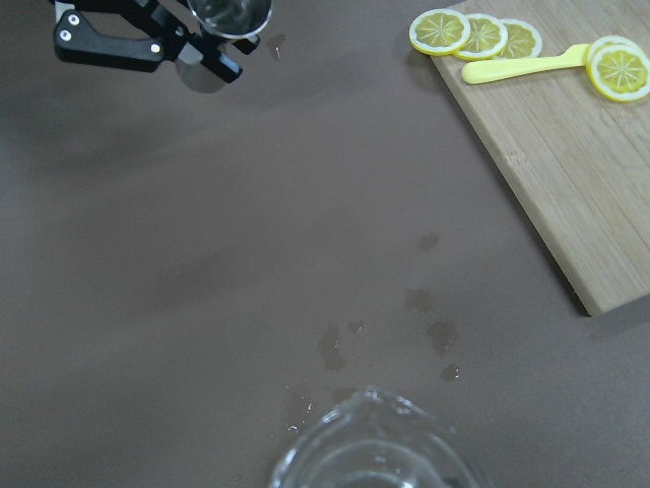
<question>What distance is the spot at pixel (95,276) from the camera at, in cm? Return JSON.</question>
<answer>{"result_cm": 41}</answer>
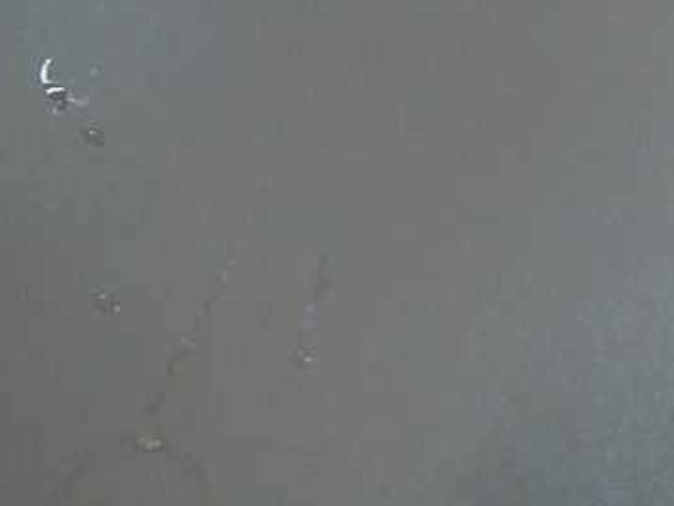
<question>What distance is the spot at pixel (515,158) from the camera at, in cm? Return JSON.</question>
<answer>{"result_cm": 25}</answer>
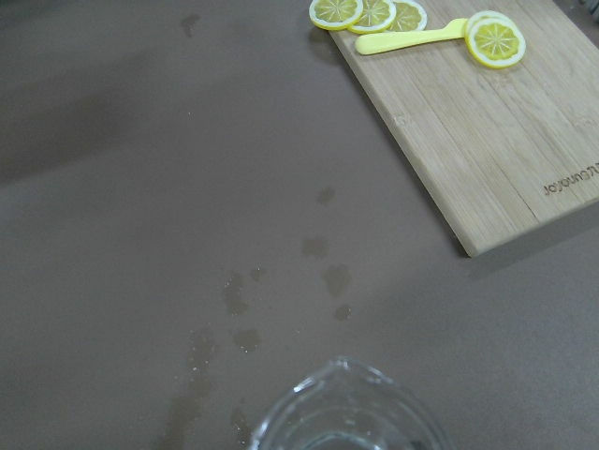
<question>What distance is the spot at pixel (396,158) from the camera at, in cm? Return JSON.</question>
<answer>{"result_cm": 42}</answer>
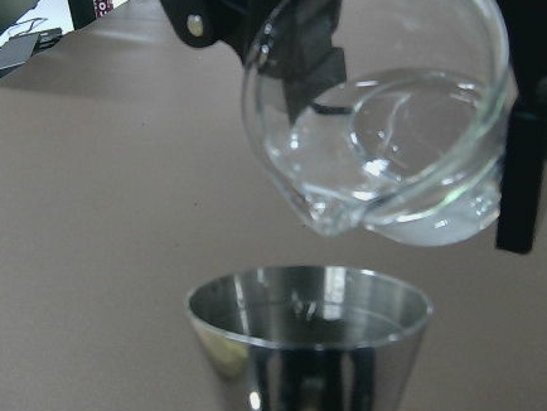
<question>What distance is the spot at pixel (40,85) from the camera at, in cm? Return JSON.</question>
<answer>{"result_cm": 73}</answer>
